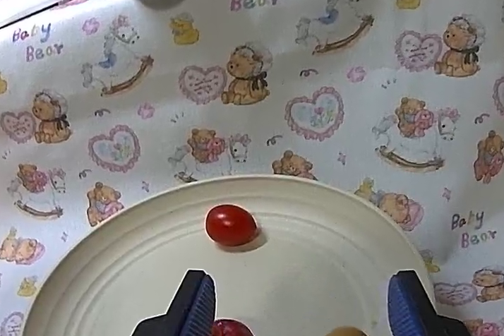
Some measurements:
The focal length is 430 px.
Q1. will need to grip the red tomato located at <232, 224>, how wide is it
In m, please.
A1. About 0.030 metres.

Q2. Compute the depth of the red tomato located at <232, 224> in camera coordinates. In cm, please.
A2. Estimated at 23.6 centimetres.

